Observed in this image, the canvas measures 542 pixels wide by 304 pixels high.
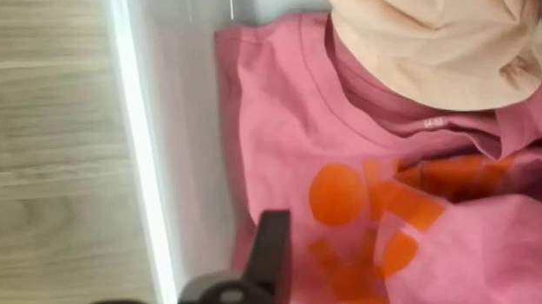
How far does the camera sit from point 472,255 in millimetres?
293

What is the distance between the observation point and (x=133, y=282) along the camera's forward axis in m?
0.396

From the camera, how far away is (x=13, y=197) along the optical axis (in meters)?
0.379

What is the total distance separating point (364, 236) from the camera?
13.89 inches

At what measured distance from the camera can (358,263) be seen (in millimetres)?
343

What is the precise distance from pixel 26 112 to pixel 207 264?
0.441ft

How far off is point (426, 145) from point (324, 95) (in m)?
0.059

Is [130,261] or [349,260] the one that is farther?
[130,261]

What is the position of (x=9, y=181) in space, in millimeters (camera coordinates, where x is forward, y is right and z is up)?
(375, -145, -16)

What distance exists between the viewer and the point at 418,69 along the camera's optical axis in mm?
303

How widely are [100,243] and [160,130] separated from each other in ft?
0.526

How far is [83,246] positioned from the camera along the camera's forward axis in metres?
0.389

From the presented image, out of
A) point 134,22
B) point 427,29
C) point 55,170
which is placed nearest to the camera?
point 134,22

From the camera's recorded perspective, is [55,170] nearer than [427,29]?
No

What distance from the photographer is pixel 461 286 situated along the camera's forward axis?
0.293 metres

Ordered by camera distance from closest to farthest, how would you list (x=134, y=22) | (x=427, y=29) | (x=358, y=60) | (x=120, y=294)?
(x=134, y=22) < (x=427, y=29) < (x=358, y=60) < (x=120, y=294)

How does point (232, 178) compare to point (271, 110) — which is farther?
point (232, 178)

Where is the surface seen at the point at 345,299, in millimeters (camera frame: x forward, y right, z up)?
(305, 36, -71)

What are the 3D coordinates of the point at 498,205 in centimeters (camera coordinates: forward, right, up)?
(29.5, 10.9, -2.6)

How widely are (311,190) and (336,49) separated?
78mm

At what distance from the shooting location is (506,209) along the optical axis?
0.965 ft

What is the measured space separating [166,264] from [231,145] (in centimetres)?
7.9

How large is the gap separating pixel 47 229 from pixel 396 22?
0.774 feet
